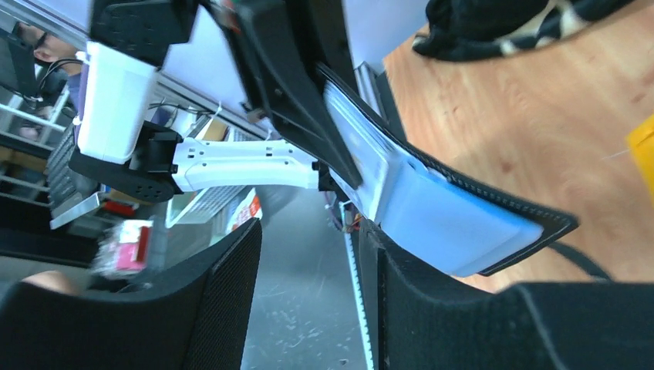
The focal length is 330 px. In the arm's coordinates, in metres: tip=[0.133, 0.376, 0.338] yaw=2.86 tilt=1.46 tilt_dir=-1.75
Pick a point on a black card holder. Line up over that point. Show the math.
Black card holder: pixel (557, 221)
Going straight down, the gripper lands at: (523, 318)
Error right in the picture ≈ 0.082 m
Error up in the picture ≈ 0.005 m
Picture right, in the arm's axes = (cos(yaw), sin(yaw)) = (cos(2.86), sin(2.86)) = (-0.961, 0.278)
Picture up, in the arm's axes = (-sin(yaw), cos(yaw)) = (-0.278, -0.961)
Move = error right × picture right + error up × picture up = 0.082 × (-0.961, 0.278) + 0.005 × (-0.278, -0.961) = (-0.080, 0.018) m
Goal = tip + move = (0.133, 0.376) + (-0.080, 0.018) = (0.053, 0.394) m
Distance to move = √((-0.080)² + 0.018²) = 0.082 m
Lined up before moving (within 0.02 m)? 0.082 ≥ 0.02, so no
